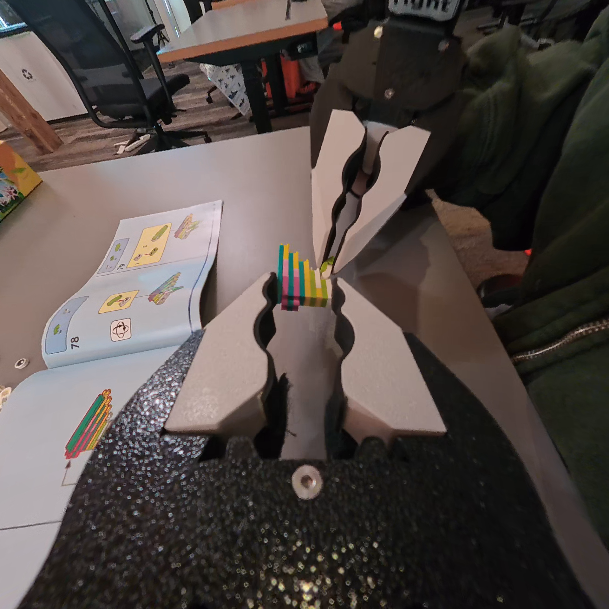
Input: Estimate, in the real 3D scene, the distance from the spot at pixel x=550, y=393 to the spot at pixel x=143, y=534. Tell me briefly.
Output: It's about 7.4 in.
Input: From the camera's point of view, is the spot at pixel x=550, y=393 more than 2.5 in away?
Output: yes
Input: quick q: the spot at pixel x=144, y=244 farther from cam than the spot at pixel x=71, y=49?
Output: no
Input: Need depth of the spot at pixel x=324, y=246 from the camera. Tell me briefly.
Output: 6.4 in.
